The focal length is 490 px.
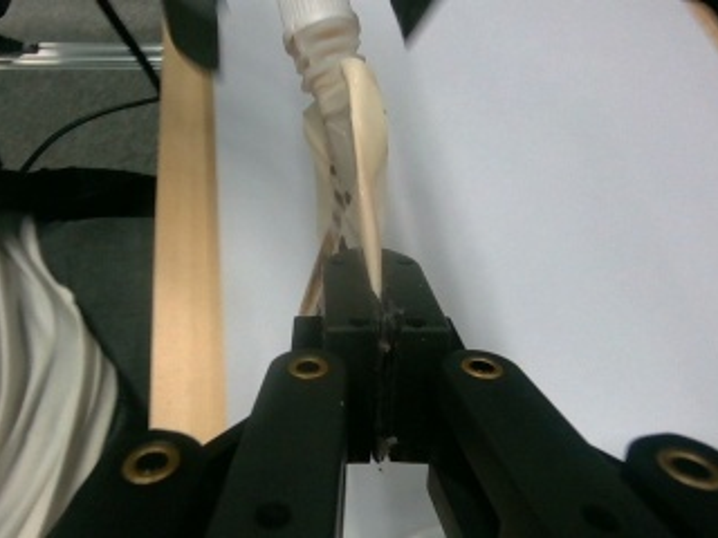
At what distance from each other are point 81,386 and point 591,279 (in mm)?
365

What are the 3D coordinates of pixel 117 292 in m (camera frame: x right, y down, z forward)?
(-0.187, 0.018, 0.362)

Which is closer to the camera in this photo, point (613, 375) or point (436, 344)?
point (436, 344)

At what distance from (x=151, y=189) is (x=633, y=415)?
442 millimetres

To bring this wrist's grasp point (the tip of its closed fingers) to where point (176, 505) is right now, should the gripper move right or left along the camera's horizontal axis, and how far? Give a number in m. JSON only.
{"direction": "left", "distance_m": 0.019}

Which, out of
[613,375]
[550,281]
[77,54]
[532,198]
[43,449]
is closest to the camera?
[43,449]

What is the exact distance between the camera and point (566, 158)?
1.366ft

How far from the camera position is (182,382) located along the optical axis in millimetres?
301

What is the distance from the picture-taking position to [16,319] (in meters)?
0.321

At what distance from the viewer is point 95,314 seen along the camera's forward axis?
0.353 meters

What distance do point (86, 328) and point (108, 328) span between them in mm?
16

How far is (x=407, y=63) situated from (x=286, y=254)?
8.77 inches

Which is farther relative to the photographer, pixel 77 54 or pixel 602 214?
pixel 77 54

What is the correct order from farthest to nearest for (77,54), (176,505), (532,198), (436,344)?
(77,54) > (532,198) > (436,344) > (176,505)

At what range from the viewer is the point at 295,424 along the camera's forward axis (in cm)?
6.2

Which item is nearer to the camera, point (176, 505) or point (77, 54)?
point (176, 505)

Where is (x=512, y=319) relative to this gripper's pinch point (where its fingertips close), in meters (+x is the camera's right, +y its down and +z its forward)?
(0.104, 0.026, 0.229)

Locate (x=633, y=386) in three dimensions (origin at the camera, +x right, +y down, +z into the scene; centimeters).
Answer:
(17.8, 7.7, 33.2)

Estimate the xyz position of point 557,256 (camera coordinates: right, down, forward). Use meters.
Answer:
(0.144, -0.009, 0.371)

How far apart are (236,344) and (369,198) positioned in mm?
228

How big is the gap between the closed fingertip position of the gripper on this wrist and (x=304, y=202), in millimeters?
257

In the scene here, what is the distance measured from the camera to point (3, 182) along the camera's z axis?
0.366m

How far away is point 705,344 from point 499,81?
26.3 centimetres

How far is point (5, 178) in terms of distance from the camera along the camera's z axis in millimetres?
367

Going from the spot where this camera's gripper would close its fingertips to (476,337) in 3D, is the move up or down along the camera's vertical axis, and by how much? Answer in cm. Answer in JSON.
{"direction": "down", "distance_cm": 3.7}

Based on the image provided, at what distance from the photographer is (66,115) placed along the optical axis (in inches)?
44.96

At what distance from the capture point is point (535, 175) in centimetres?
40.3
